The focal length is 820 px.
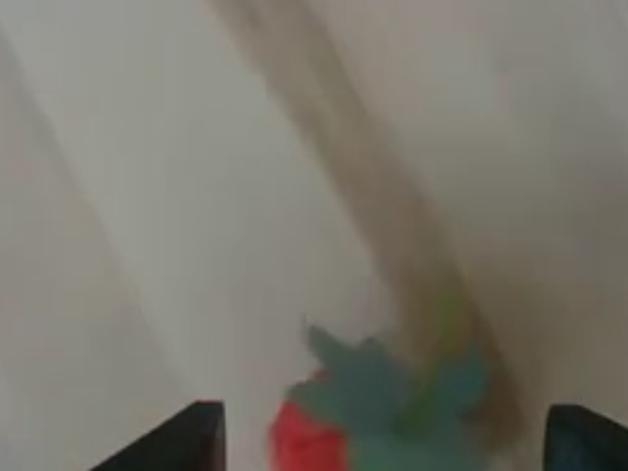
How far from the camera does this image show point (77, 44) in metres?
0.158

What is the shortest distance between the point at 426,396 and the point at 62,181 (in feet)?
0.269

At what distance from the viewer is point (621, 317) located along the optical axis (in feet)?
0.458

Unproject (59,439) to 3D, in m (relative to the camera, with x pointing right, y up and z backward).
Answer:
(-0.053, -0.043, -0.168)

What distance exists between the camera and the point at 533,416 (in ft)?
0.474

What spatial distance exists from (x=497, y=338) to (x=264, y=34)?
0.225 ft

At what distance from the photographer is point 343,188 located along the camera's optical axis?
0.150 m

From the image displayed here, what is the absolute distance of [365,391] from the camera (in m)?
0.151

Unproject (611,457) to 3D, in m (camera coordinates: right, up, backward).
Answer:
(0.032, -0.024, -0.085)

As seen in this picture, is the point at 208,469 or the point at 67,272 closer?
the point at 208,469

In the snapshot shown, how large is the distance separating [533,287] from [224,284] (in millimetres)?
57

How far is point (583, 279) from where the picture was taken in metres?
0.141

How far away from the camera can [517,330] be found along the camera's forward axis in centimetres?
14.4

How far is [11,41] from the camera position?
6.30 inches

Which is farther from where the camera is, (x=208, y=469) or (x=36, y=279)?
(x=36, y=279)

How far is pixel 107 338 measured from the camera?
0.538ft

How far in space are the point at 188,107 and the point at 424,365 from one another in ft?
0.212

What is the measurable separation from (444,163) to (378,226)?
16 millimetres

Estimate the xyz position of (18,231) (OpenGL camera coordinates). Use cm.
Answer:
(-6.0, 0.1, -16.6)

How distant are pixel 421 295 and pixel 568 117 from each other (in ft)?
0.129
